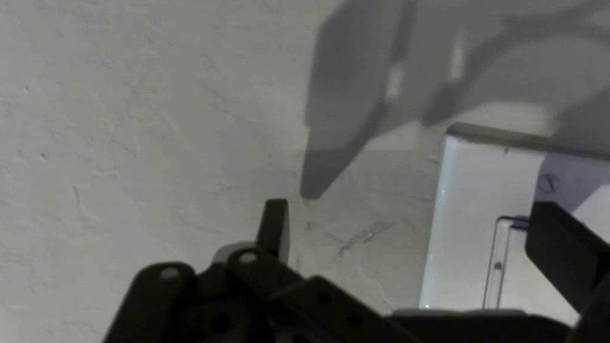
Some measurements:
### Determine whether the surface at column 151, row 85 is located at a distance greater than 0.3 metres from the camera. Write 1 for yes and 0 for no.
0

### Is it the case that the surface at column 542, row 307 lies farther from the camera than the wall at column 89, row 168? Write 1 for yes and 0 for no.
0

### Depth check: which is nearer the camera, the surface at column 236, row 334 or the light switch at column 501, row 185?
The surface at column 236, row 334

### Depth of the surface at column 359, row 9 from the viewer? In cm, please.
Approx. 17.8 centimetres

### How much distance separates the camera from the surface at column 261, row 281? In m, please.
Approx. 0.106 metres

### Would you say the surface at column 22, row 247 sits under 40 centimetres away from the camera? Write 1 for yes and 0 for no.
1

